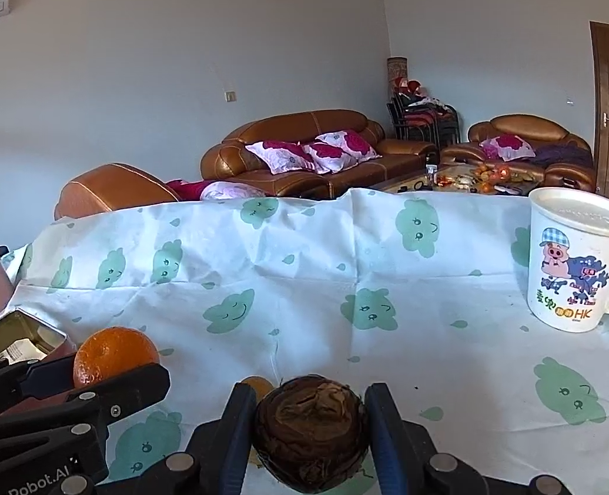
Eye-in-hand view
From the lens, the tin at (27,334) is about 28.9 cm away.
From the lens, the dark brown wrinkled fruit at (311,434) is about 9.4 cm away.
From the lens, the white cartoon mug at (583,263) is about 20.0 cm away.
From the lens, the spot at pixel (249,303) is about 32.1 cm away.
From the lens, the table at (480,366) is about 21.0 cm away.
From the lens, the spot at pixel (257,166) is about 259.1 cm away.
